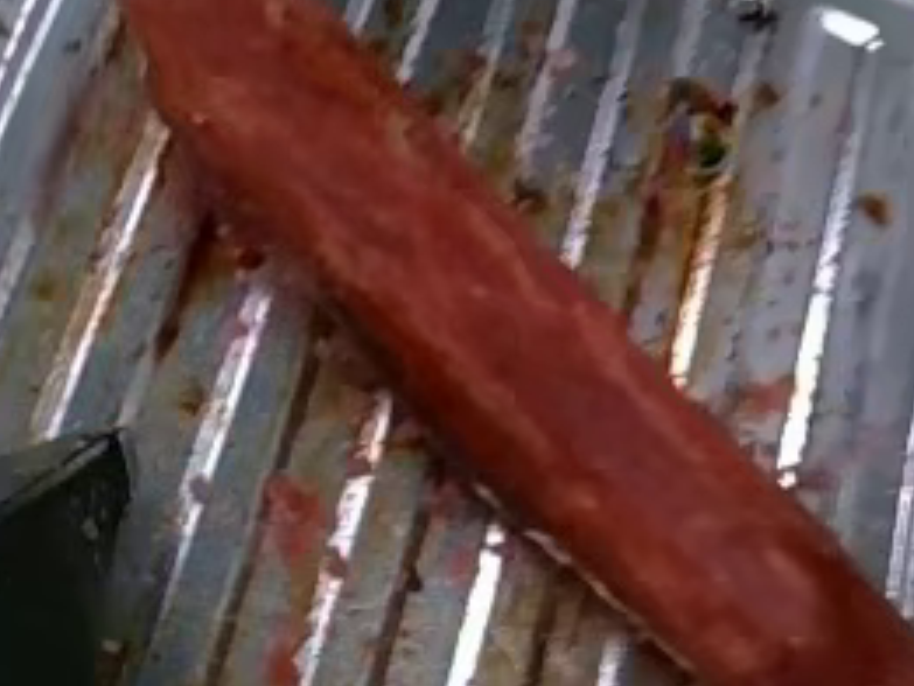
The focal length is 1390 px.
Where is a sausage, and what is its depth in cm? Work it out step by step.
Position in the image: (316, 155)
Opposite edges: (467, 472), (621, 324)
Size in the image = √((621 - 467)² + (472 - 324)²) = 214 px
Physical size ≈ 1.8 cm
Depth = focal length × physical size / size in the image = 1390 × 1.8 / 214 = 11.7 cm
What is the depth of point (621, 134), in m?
0.139
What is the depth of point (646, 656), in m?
0.120
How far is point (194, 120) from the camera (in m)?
0.113
